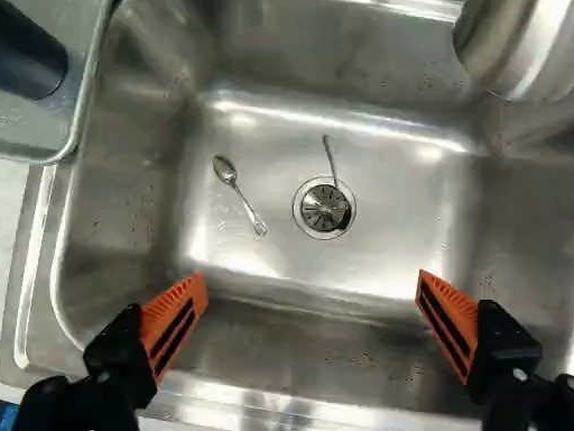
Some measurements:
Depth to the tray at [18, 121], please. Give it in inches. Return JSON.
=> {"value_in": 11.4}
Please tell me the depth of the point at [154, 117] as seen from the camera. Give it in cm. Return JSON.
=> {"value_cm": 38.4}
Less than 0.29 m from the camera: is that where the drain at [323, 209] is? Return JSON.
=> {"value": false}
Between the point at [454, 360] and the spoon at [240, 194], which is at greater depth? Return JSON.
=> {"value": "spoon at [240, 194]"}
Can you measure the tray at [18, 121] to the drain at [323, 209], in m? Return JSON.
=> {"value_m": 0.398}
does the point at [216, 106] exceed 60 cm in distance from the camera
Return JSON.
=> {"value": false}
